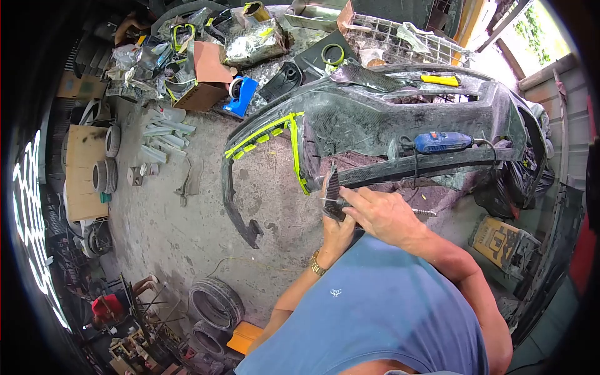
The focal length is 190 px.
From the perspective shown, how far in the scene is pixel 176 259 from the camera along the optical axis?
1.983m

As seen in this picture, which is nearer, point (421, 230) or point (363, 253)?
point (421, 230)

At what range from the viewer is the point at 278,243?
1583 mm

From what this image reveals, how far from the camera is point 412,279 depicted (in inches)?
9.85

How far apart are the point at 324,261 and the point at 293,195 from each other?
117.9cm

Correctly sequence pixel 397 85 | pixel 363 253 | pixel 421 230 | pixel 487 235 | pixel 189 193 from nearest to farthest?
pixel 421 230, pixel 363 253, pixel 397 85, pixel 487 235, pixel 189 193

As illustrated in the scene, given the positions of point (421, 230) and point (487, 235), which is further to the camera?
point (487, 235)

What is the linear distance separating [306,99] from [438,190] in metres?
1.341

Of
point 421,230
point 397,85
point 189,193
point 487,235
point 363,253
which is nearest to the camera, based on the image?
point 421,230

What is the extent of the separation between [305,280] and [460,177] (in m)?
0.594

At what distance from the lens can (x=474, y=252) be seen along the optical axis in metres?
1.106

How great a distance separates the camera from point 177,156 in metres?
1.842

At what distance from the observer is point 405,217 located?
10.72 inches

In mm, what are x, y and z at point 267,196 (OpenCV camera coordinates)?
(-347, 80, 1569)

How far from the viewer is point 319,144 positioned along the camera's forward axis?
0.561 meters

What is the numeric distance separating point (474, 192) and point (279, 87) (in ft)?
5.462

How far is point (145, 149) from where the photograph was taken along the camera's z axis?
78.48 inches

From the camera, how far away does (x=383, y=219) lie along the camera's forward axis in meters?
0.268

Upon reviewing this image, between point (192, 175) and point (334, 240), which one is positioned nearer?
point (334, 240)

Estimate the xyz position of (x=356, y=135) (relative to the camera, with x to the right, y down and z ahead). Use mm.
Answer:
(131, -140, 508)

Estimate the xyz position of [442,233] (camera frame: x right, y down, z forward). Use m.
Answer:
(1.091, 0.387, 1.265)

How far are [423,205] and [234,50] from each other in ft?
5.176

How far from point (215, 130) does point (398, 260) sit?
1839mm
